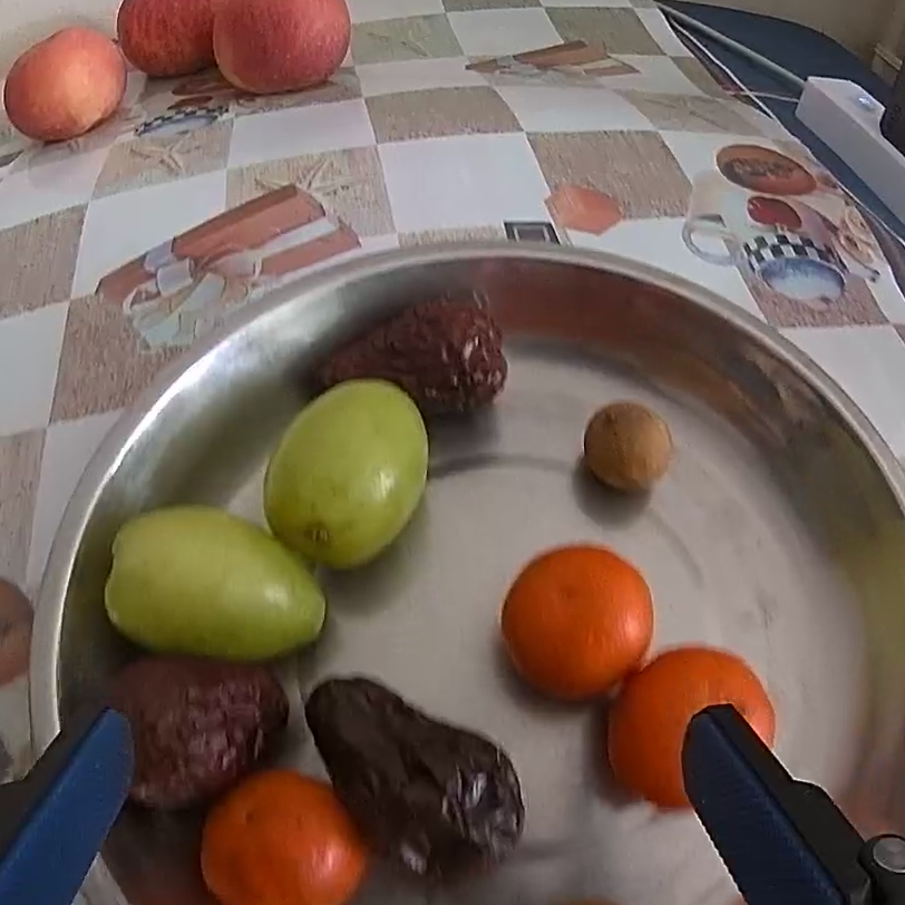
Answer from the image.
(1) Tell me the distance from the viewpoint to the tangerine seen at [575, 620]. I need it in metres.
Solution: The range from the camera to the tangerine seen at [575, 620] is 0.140 m.
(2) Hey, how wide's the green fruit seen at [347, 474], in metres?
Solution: A gripper closing on the green fruit seen at [347, 474] needs an opening of about 0.037 m.
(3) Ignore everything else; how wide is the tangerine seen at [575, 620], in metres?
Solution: The tangerine seen at [575, 620] has a width of 0.035 m.
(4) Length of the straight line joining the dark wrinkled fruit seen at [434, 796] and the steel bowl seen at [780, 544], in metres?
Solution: The direct distance between the dark wrinkled fruit seen at [434, 796] and the steel bowl seen at [780, 544] works out to 0.124 m.
